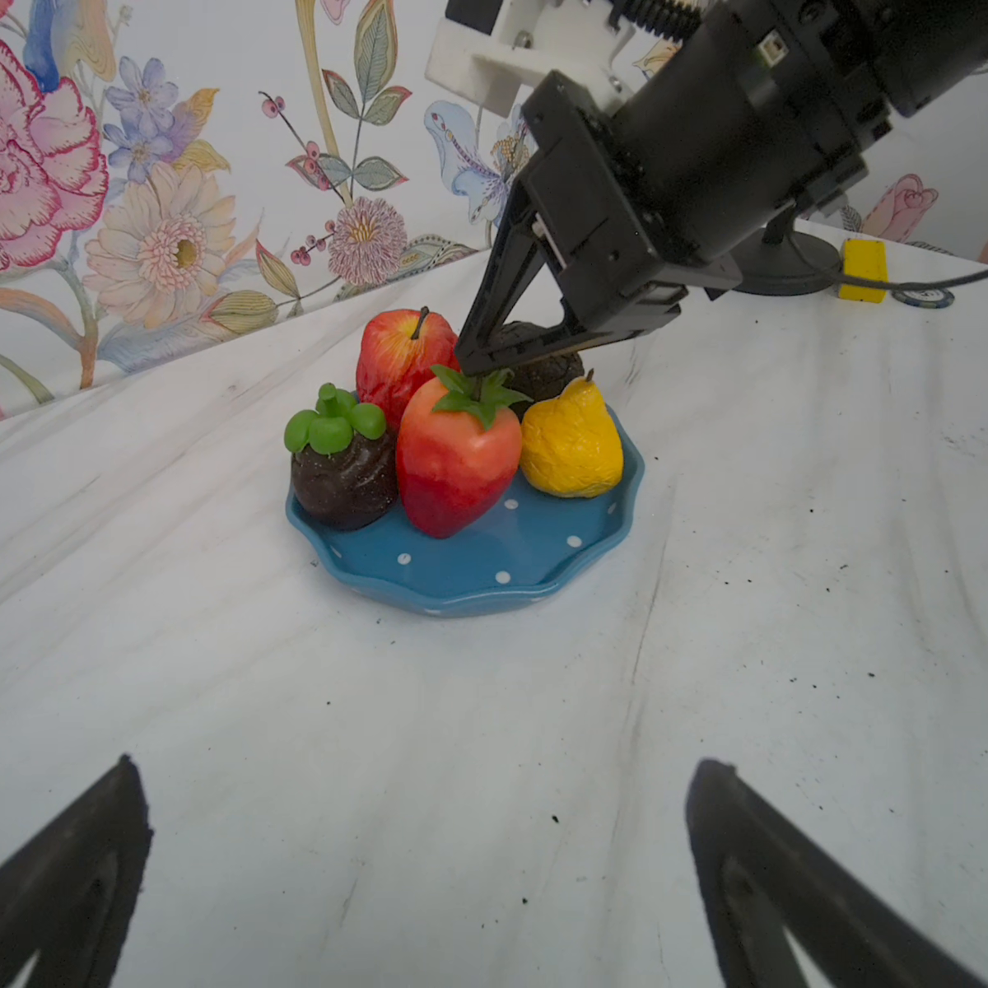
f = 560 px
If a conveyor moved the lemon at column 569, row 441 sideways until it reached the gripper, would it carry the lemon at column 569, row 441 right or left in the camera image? Left
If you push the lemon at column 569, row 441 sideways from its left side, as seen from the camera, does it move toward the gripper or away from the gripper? Away from the gripper
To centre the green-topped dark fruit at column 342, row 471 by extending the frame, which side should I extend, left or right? Left
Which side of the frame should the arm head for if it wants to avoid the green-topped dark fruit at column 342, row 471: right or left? Right
